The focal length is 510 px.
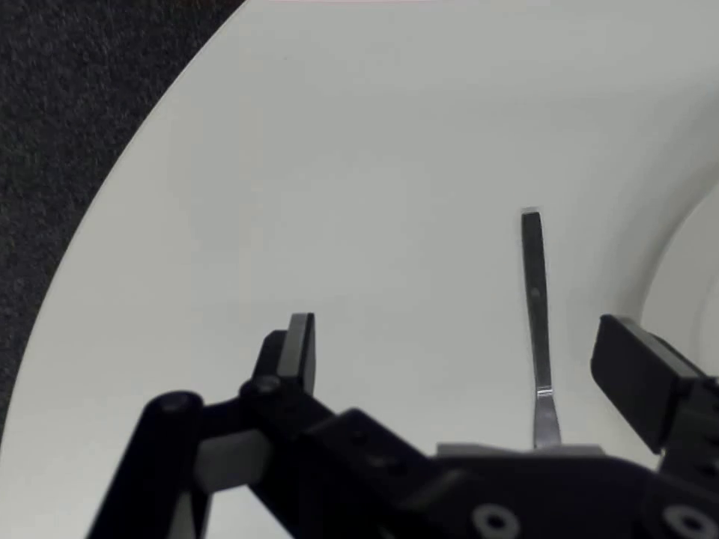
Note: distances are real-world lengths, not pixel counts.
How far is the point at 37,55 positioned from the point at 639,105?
1.076m

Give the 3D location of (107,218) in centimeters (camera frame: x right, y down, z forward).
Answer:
(-14.8, -3.0, 29.9)

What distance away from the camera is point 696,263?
0.944 ft

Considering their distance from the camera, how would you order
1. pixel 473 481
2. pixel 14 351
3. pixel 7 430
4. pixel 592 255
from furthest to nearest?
pixel 14 351, pixel 7 430, pixel 592 255, pixel 473 481

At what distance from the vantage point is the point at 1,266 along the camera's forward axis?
1.059m

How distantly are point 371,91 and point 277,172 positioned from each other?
69mm

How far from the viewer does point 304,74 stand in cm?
28.1

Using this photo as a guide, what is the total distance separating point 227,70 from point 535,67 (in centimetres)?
16.9

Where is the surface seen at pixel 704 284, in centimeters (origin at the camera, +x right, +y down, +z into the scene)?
(19.5, 0.8, 29.4)

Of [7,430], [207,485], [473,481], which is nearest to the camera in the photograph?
[473,481]

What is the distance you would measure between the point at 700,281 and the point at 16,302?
3.962 ft

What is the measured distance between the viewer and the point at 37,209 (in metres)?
1.033

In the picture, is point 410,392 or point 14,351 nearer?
point 410,392

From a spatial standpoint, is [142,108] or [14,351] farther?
[14,351]

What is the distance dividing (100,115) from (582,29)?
963 mm

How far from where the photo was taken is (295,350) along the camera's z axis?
0.431 feet

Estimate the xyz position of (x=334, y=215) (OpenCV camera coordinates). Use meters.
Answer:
(-0.015, -0.031, 0.298)

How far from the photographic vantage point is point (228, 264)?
0.997 ft

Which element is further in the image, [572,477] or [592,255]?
[592,255]

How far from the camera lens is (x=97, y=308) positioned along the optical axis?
1.019 ft

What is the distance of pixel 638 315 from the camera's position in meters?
0.311

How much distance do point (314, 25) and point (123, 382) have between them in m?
0.243

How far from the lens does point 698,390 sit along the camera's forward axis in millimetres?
113
